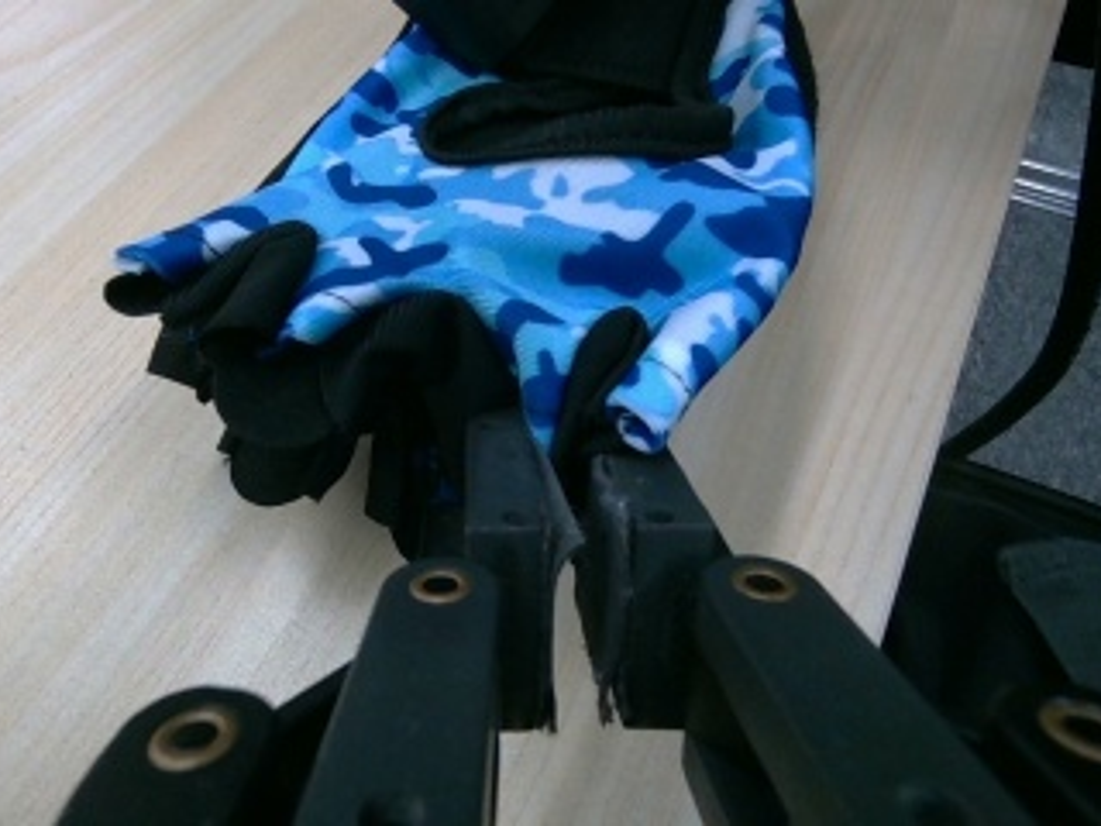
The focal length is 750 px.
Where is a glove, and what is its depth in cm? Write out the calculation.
Position in the image: (528, 187)
Endpoints: (173, 228), (803, 228)
Size in pixels = 803 - 173 = 630 px
Physical size ~ 7.4 cm
Distance from the camera = focal length * physical size / size in pixels = 750 * 7.4 / 630 = 8.8 cm
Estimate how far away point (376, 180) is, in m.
0.095
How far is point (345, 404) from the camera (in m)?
0.084
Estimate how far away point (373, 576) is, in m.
0.130
